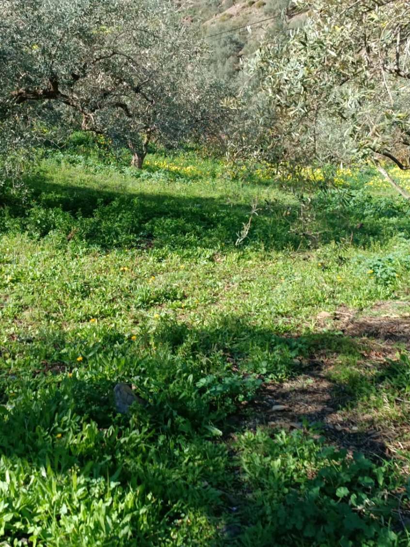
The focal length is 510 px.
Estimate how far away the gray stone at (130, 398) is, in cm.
399.2
